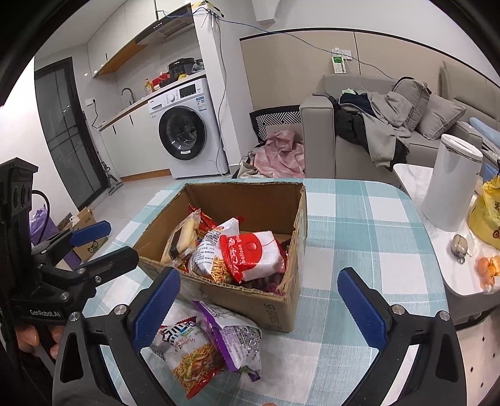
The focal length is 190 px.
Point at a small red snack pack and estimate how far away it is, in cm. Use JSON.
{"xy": [254, 255], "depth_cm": 18.3}
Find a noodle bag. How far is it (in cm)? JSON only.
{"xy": [233, 333], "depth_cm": 14.5}
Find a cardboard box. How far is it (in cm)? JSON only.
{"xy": [277, 206], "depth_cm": 27.0}
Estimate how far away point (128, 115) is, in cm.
148.1
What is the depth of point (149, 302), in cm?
7.0
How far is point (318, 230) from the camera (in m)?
0.315
